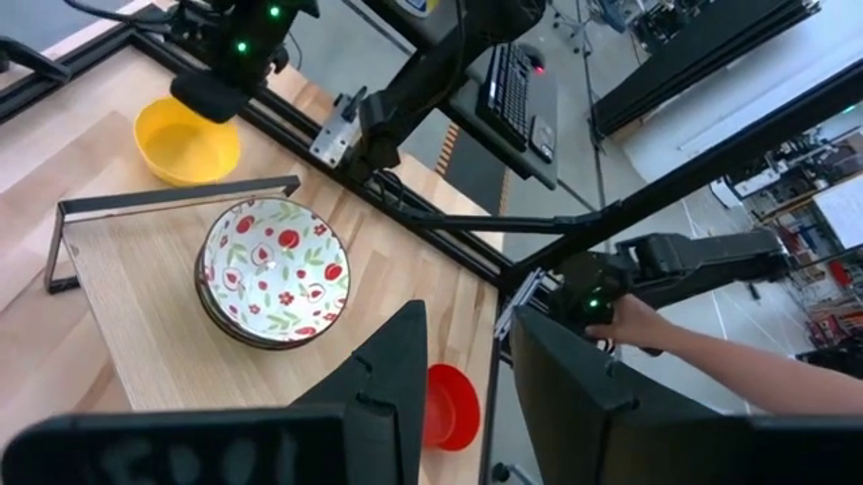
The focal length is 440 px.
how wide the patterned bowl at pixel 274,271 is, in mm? 117 millimeters.
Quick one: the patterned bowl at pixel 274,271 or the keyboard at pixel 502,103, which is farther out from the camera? The keyboard.
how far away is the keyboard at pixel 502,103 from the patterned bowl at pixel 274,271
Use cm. 79.6 centimeters.
